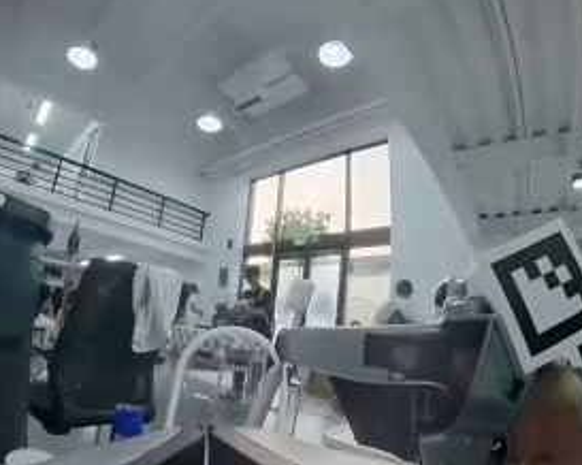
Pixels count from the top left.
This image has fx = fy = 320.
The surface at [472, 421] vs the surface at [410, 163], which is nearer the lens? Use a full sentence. Of the surface at [472, 421] and the surface at [410, 163], the lower depth value goes to the surface at [472, 421].
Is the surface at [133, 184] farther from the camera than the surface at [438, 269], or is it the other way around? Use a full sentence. Of the two, the surface at [133, 184] and the surface at [438, 269], the farther is the surface at [133, 184].
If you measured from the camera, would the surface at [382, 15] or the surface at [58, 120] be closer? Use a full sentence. Comparing the surface at [382, 15] with the surface at [58, 120], the nearer to the camera is the surface at [382, 15].
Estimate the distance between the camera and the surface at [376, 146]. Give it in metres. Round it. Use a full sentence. The camera's distance to the surface at [376, 146] comes out to 5.8 meters.
